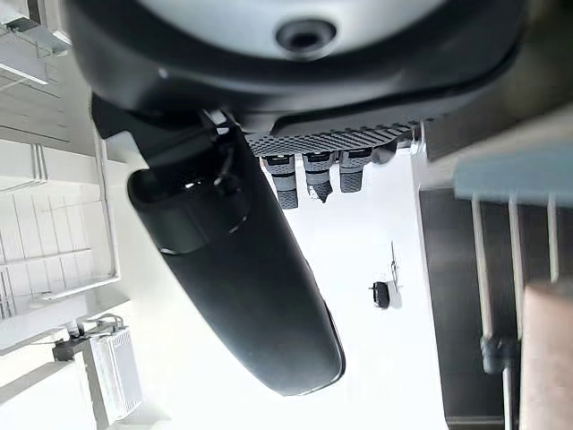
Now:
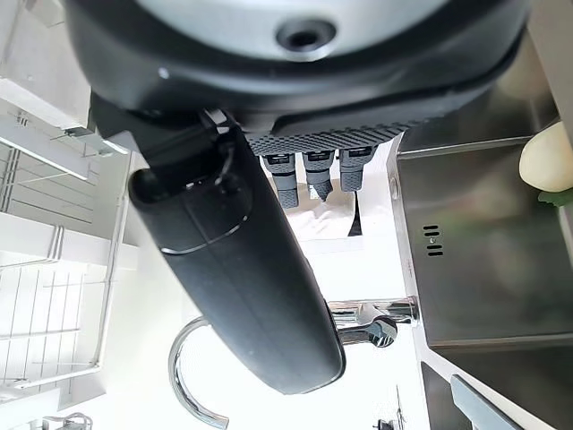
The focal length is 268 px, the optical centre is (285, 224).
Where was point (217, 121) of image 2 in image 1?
on the gripper
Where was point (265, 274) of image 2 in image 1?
on the gripper
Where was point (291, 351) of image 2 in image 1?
moved
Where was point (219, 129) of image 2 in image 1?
on the gripper
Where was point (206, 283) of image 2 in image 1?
on the gripper
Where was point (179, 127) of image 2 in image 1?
on the gripper
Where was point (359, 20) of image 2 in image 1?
on the gripper
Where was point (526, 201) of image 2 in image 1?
out of view
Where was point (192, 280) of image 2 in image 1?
on the gripper
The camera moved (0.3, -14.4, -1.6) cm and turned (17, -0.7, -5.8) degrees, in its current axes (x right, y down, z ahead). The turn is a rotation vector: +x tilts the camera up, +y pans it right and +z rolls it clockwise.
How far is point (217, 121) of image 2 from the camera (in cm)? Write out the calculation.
In image 1: it moves with the camera, so can't triangulate
Depth by eye ≈ 5.5 cm
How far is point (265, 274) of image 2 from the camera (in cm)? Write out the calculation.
In image 1: it moves with the camera, so can't triangulate
Depth by eye ≈ 6.2 cm
